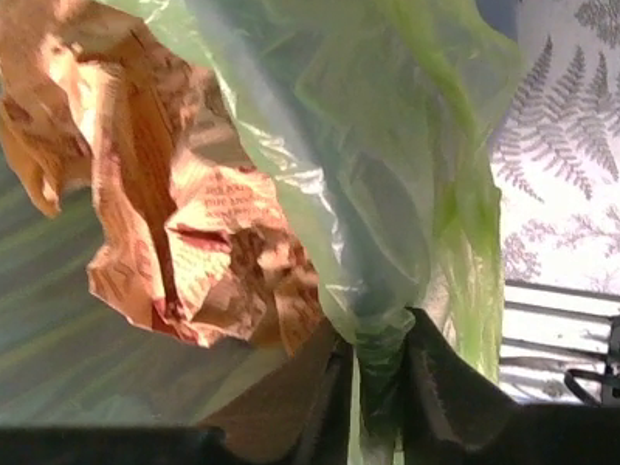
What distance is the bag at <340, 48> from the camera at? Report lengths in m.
Roughly 0.114 m.

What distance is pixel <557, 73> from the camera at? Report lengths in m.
Roughly 0.350 m.

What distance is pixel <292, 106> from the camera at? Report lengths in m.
Roughly 0.103 m.

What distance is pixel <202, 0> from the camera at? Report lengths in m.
Roughly 0.102 m.

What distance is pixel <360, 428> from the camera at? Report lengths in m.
Roughly 0.124 m.

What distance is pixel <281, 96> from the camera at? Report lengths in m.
Roughly 0.103 m.

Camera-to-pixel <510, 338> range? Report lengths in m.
Roughly 0.423 m.

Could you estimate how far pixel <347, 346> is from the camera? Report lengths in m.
Roughly 0.120 m.

